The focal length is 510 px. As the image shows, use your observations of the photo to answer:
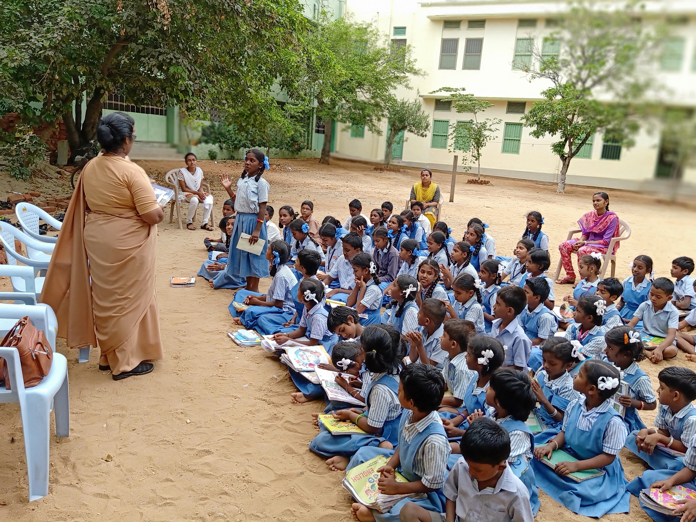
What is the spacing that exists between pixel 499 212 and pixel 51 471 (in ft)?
36.6

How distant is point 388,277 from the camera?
596 centimetres

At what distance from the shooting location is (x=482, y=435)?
6.75 feet

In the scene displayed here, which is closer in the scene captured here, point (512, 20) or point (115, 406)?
point (512, 20)

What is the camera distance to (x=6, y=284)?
5.45 m

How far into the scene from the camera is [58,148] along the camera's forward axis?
10953 millimetres

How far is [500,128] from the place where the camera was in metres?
20.2

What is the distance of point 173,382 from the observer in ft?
12.1

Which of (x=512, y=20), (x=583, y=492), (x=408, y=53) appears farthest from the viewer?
(x=408, y=53)

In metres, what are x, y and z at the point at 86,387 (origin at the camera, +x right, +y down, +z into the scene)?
(-1.81, 0.88, 3.50)

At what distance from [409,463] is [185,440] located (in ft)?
4.64

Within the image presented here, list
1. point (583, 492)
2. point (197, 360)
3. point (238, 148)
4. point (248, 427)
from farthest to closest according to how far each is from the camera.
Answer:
1. point (238, 148)
2. point (197, 360)
3. point (248, 427)
4. point (583, 492)

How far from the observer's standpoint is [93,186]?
11.1 feet

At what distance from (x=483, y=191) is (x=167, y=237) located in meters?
11.4

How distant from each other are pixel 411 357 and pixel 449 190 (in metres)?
13.6

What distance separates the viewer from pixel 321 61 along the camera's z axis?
13.5 m

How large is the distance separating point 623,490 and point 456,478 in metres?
1.21

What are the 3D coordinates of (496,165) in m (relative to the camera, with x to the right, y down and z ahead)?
(6.04, -3.89, 20.55)

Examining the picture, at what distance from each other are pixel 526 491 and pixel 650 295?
3.42 m

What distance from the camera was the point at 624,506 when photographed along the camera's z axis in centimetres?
271

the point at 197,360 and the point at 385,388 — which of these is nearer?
the point at 385,388

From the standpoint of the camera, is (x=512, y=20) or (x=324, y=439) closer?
(x=512, y=20)

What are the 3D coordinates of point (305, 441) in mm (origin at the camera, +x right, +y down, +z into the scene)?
(-265, 1119, 3129)
